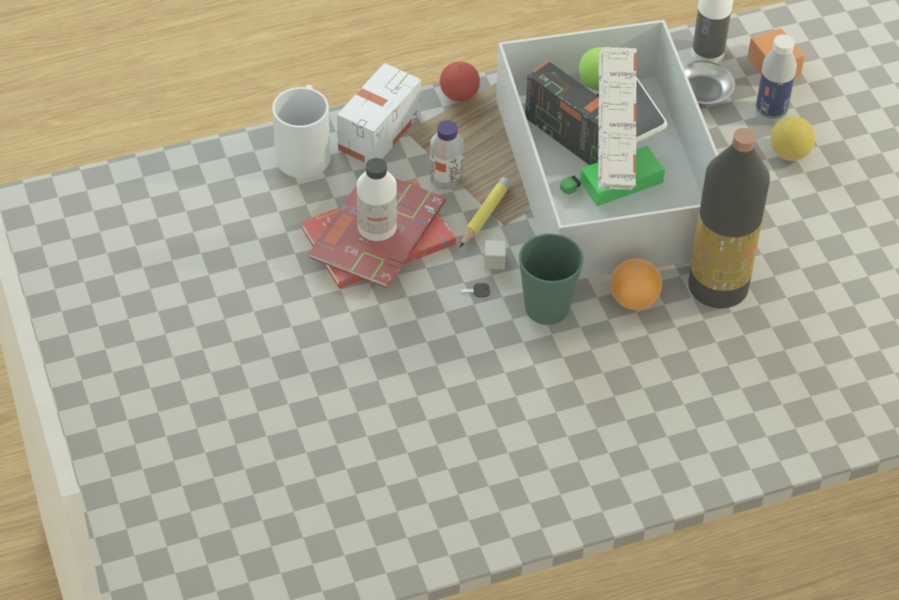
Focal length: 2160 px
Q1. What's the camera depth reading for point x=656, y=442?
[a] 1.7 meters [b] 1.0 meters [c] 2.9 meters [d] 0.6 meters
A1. c

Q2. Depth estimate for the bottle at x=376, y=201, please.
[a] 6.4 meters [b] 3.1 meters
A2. b

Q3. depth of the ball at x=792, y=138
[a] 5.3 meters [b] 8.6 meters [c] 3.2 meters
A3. c

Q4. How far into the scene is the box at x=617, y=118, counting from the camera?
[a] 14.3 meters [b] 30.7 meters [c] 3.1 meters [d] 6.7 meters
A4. c

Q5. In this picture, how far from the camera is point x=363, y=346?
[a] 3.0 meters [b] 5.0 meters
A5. a

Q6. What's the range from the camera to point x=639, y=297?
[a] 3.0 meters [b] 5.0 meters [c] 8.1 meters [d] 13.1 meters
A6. a

